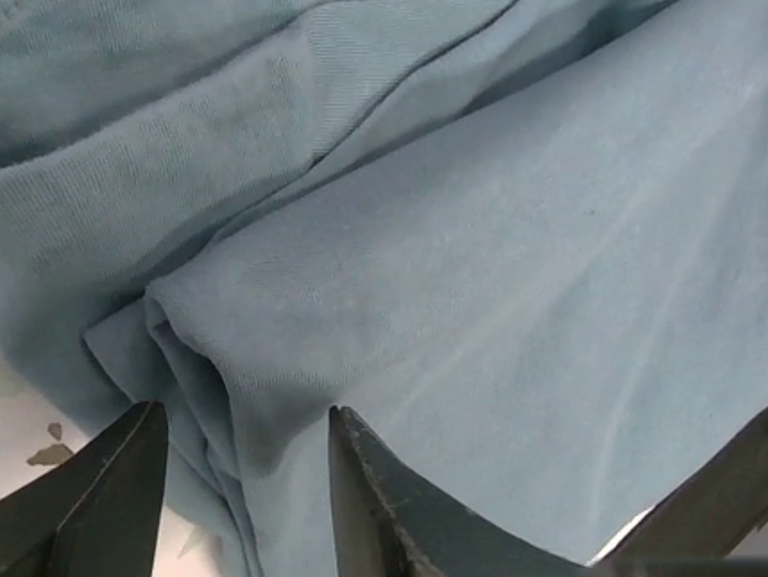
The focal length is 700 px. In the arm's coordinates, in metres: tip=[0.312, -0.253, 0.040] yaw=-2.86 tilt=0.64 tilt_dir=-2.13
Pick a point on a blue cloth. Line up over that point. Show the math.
Blue cloth: at (460, 153)
Spot straight below the gripper: (245, 416)
Error right in the picture ≈ 0.057 m
Error up in the picture ≈ 0.050 m
Picture right, in the arm's axes = (cos(yaw), sin(yaw)) = (cos(-2.86), sin(-2.86)) = (-0.961, -0.278)
Picture up, in the arm's axes = (-sin(yaw), cos(yaw)) = (0.278, -0.961)
Move = error right * picture right + error up * picture up = 0.057 * (-0.961, -0.278) + 0.050 * (0.278, -0.961) = (-0.041, -0.064) m
New position = tip + move = (0.312, -0.253) + (-0.041, -0.064) = (0.271, -0.317) m
Distance to move = sqrt((-0.041)^2 + (-0.064)^2) = 0.076 m
Already lined up (within 0.02 m)? 0.076 >= 0.02, so no
